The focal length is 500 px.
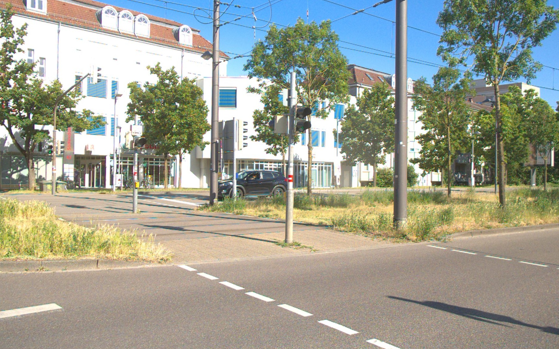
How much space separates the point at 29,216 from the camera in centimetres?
1486

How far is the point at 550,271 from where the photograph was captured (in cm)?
824

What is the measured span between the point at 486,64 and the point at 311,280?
11254 millimetres

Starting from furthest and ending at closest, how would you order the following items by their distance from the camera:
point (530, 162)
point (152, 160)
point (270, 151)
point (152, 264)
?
1. point (530, 162)
2. point (152, 160)
3. point (270, 151)
4. point (152, 264)

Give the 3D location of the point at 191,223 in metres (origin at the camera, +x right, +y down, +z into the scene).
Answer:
(-2.52, 1.33, 14.24)

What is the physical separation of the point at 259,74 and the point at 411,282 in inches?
623

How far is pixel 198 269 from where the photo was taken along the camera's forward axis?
769 cm

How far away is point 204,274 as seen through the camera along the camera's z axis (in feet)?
24.1

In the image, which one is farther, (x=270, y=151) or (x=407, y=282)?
(x=270, y=151)

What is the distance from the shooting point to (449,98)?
29.0m

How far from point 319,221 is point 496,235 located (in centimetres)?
479

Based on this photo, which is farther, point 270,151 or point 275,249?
point 270,151

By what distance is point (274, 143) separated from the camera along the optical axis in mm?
42520

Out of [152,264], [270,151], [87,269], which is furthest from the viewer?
[270,151]

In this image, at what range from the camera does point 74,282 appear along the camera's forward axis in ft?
22.3

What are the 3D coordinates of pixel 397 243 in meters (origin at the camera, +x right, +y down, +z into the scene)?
(2.64, 1.46, 11.05)

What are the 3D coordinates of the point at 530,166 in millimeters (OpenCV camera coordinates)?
(30850, -942, 60442)

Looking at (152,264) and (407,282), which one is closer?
(407,282)

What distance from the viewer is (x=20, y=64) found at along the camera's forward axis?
40983 mm

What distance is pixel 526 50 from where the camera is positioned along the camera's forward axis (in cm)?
1603

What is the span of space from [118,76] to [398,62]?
39341 mm

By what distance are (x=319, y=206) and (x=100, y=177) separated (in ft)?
122

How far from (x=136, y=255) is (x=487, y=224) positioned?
9450mm
